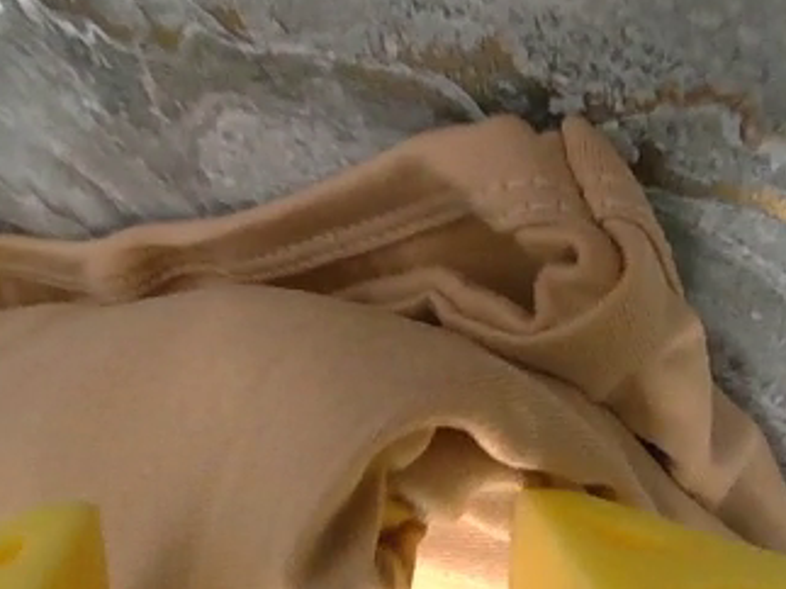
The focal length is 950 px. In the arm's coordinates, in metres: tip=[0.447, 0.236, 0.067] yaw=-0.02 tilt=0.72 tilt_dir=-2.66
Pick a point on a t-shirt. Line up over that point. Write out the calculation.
T-shirt: pixel (246, 424)
Going straight down, the gripper lands at: (385, 441)
Gap right in the image ≈ -0.018 m
Gap up in the image ≈ -0.011 m
Image right, in the arm's axes = (cos(yaw), sin(yaw)) = (cos(-0.02), sin(-0.02)) = (1.000, -0.020)
Image up, in the arm's axes = (-sin(yaw), cos(yaw)) = (0.020, 1.000)
Move = gap right × image right + gap up × image up = -0.018 × (1.000, -0.020) + (-0.011) × (0.020, 1.000) = (-0.018, -0.011) m
Goal = tip + move = (0.447, 0.236) + (-0.018, -0.011) = (0.429, 0.225) m
Distance to move = √((-0.018)² + (-0.011)²) = 0.021 m
Lined up to begin with (within 0.02 m)? 0.021 ≥ 0.02, so no
